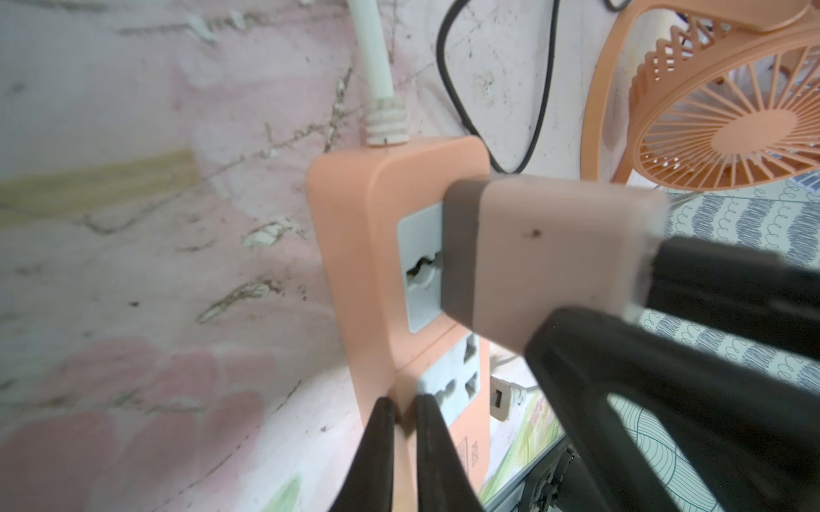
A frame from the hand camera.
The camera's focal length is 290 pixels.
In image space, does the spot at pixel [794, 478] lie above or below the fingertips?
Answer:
below
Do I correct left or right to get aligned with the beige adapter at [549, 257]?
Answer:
right
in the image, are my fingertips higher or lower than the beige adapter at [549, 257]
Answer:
lower
